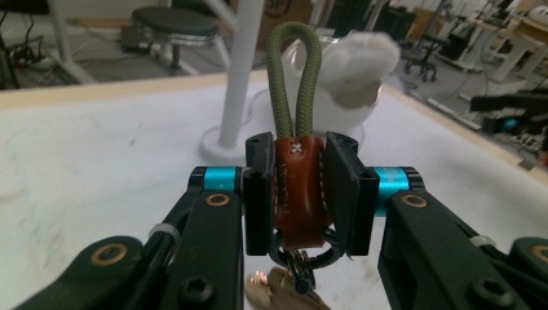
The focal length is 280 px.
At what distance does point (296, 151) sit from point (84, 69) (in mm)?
1904

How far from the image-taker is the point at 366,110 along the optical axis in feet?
1.08

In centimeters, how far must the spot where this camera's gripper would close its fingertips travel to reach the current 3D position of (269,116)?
27.2

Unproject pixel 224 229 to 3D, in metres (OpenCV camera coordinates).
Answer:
(-0.011, 0.017, 0.064)

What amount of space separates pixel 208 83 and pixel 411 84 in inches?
126.01

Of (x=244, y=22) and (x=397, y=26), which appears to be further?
(x=397, y=26)

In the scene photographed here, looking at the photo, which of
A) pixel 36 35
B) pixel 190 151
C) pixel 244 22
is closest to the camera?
pixel 244 22

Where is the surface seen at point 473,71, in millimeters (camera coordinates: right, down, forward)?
(2933, -1229, 4092)

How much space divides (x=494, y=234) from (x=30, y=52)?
6.641ft

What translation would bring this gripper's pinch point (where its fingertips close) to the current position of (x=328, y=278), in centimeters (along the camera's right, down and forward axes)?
(3.4, 9.2, 11.2)

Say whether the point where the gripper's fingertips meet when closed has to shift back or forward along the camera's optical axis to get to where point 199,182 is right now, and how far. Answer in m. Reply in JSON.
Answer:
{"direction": "back", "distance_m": 0.022}

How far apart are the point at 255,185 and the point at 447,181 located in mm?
392

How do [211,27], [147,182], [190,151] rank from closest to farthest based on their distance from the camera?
1. [147,182]
2. [190,151]
3. [211,27]

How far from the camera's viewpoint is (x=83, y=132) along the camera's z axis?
0.29 meters

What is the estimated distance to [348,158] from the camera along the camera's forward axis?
9.1 centimetres

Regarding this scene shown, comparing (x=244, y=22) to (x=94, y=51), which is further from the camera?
(x=94, y=51)

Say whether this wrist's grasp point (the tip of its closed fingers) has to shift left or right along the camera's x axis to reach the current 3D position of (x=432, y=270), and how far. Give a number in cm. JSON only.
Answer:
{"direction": "right", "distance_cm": 2.0}

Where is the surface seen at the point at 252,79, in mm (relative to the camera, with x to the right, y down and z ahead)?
(-39, -136, 505)

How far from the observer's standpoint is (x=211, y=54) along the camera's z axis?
87.41 inches

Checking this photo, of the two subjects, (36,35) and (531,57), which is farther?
(531,57)

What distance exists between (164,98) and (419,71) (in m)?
3.94

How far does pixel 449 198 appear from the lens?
356 mm

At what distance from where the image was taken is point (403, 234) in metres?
0.07

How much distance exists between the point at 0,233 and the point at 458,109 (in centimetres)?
339.0

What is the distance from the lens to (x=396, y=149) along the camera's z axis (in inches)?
16.75

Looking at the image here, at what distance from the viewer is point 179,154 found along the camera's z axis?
0.973 feet

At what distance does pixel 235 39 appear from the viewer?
241mm
